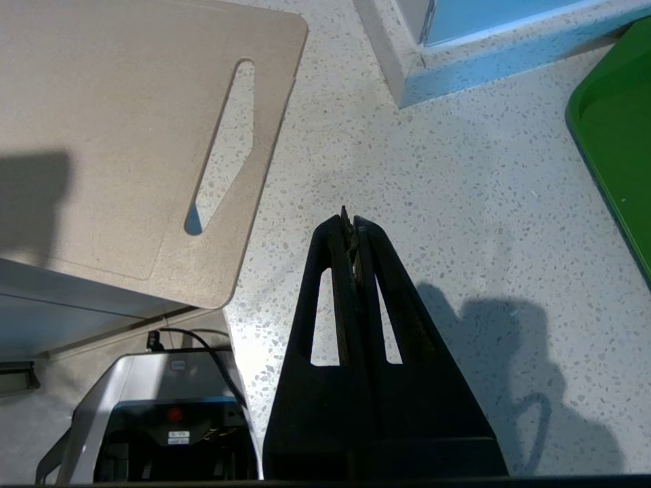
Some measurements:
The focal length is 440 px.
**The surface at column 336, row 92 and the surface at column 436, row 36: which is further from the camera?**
the surface at column 336, row 92

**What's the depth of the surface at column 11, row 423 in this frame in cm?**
102.0 cm

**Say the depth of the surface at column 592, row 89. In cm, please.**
30.5 cm

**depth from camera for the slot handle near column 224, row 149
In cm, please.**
31.5 cm

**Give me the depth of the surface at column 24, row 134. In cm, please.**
30.5 cm

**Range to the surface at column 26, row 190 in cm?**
29.1 cm

